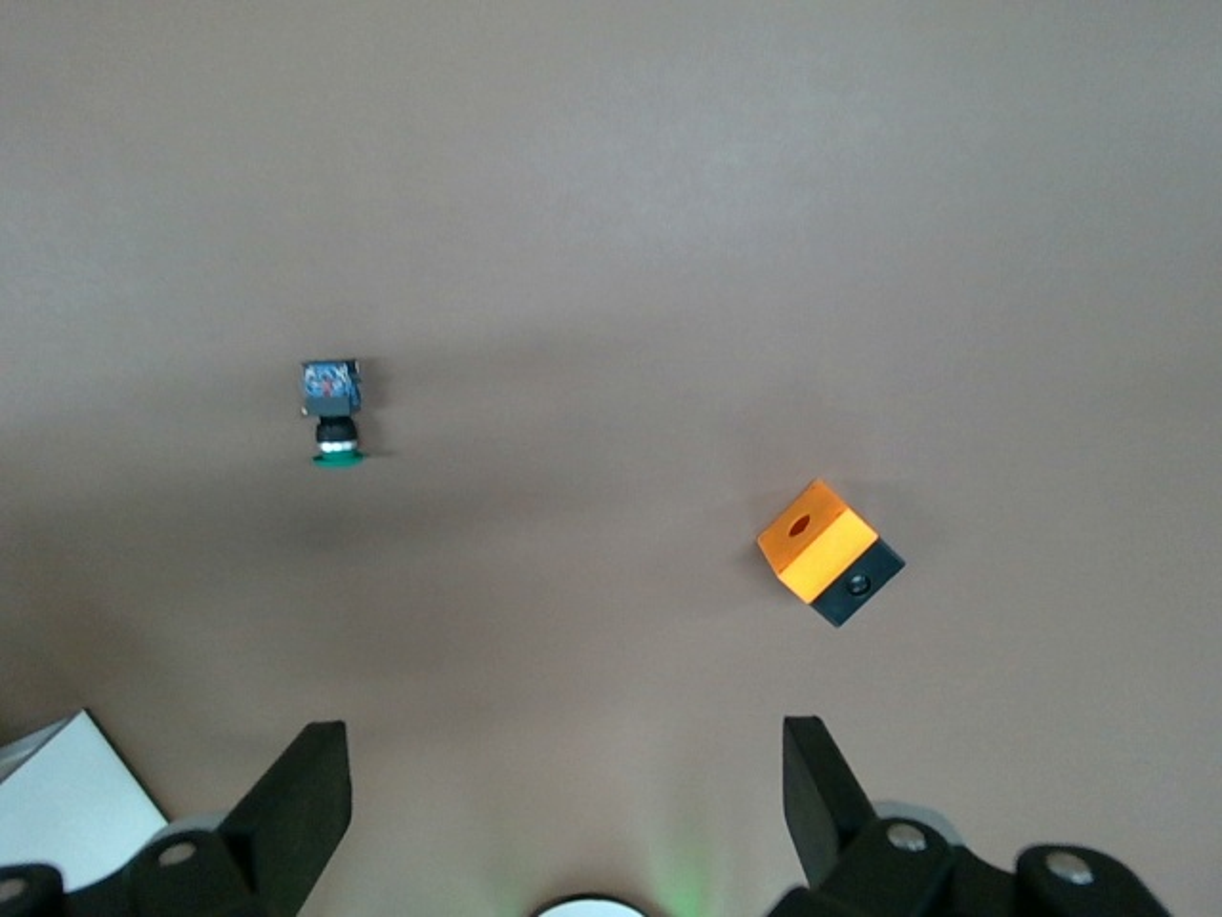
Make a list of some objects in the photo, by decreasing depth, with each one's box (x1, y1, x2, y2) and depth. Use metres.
white box: [0, 711, 166, 890], 0.570 m
small blue toy figure: [302, 359, 365, 468], 0.537 m
orange and black block: [758, 480, 905, 627], 0.532 m

